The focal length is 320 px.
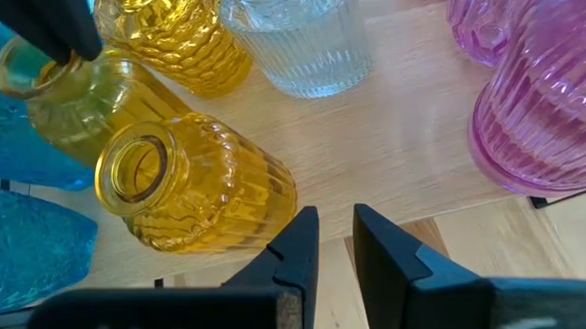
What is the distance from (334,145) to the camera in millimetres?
200

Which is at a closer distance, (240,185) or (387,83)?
(240,185)

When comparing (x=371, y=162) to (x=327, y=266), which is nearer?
(x=371, y=162)

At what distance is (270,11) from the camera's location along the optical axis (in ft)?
0.481

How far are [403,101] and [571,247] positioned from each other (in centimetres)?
21.0

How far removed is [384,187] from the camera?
18.3 centimetres

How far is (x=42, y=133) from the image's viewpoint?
0.457 ft

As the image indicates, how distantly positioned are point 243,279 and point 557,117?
0.102m

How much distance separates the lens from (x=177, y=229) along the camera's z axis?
0.124 metres

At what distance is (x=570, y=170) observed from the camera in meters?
0.117

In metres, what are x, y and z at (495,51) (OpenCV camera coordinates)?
(0.098, -0.055, 0.152)

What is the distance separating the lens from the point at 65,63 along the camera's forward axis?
124 mm

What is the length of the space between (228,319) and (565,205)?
33.7 centimetres

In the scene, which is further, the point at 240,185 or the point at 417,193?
the point at 417,193

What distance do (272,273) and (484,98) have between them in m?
0.137

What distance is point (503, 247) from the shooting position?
10.92 inches

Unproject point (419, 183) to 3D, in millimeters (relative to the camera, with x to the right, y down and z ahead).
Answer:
(70, 11, 177)
